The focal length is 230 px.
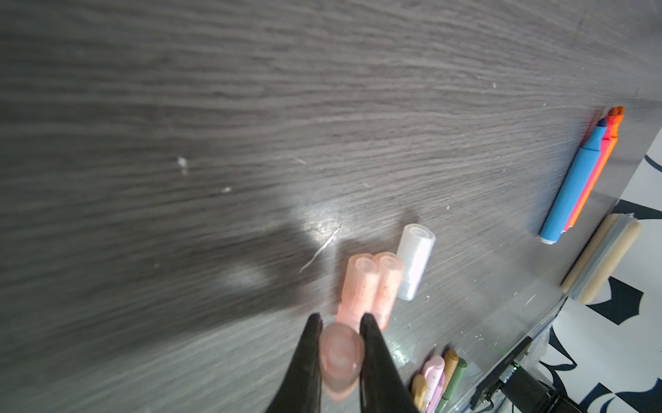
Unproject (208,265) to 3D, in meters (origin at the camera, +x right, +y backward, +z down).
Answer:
(-0.042, -0.074, 0.021)

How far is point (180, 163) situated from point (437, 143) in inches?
3.97

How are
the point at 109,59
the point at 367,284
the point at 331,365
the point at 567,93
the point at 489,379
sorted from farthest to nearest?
1. the point at 489,379
2. the point at 567,93
3. the point at 367,284
4. the point at 331,365
5. the point at 109,59

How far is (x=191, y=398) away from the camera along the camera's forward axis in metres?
0.091

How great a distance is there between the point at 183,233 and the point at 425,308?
168 millimetres

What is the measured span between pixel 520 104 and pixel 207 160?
0.162 metres

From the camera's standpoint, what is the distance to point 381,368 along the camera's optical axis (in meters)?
0.063

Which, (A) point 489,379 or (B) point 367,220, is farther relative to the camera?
(A) point 489,379

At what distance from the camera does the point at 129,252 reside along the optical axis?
0.061m

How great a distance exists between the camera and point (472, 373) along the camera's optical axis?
14.13 inches

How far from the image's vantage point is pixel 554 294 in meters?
0.491

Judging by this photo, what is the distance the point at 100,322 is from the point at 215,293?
2.8 cm

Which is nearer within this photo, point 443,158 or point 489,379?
point 443,158

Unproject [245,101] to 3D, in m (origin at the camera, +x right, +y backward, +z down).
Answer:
(-0.025, -0.062, -0.024)

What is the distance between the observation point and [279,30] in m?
0.060

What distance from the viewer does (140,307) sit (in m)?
0.068

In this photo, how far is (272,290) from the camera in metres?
0.092
